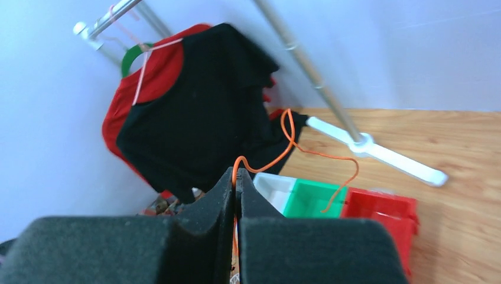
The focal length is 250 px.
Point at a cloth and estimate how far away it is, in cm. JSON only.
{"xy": [188, 130], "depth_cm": 66.1}
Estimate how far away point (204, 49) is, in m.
0.619
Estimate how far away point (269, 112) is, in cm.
92.4
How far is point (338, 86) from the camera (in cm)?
68.5
